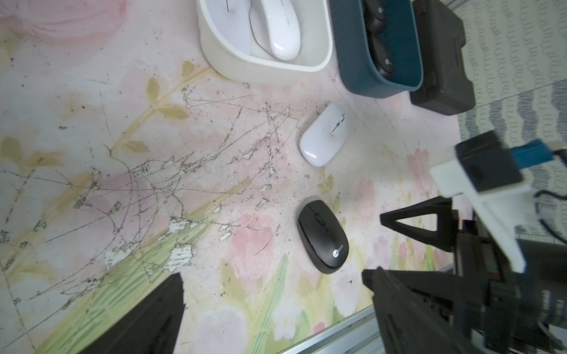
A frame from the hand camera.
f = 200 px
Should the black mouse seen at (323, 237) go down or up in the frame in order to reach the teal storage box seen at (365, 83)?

Up

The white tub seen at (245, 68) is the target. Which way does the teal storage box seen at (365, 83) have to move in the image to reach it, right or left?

Left

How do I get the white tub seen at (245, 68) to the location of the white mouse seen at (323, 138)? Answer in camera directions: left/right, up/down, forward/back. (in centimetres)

Right by 10.0 centimetres; down by 5.7 centimetres; forward by 7.5 centimetres

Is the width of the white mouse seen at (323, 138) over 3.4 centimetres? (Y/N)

Y

